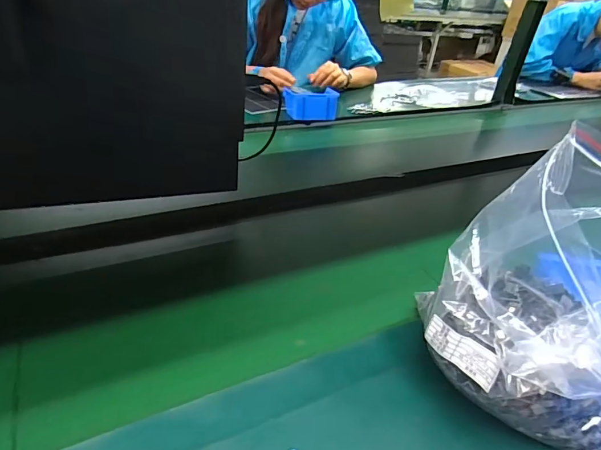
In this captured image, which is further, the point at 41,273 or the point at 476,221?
the point at 41,273

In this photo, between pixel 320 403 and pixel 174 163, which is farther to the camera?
pixel 174 163

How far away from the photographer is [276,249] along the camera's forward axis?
2.311 ft

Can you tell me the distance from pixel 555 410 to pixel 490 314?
101 millimetres

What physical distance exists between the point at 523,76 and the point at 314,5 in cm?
105.9

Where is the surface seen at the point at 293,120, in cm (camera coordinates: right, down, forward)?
(-1.8, -27.0, 104.7)

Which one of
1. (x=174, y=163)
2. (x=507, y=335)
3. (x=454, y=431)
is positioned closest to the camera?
(x=507, y=335)

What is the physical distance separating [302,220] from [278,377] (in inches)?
13.36

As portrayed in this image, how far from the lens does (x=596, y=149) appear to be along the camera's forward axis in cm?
29.7

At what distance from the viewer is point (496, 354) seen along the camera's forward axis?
13.50 inches

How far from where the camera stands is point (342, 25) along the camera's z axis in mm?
1395

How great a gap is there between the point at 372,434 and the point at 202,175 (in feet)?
1.503

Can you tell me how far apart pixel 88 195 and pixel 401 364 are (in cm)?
47.9

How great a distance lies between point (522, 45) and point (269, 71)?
0.800m

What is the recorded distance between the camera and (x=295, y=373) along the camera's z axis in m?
0.424

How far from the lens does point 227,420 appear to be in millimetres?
370

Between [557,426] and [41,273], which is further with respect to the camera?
[41,273]

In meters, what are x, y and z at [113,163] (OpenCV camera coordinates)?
(-0.271, -0.089, 0.588)

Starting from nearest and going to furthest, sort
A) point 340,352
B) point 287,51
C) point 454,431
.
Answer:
point 454,431 → point 340,352 → point 287,51

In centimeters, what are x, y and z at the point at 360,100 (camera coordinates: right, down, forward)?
(21.7, -45.3, 147.2)

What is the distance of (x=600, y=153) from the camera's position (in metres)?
0.296

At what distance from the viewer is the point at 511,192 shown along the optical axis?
1.121 feet

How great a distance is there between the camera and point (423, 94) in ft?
4.537
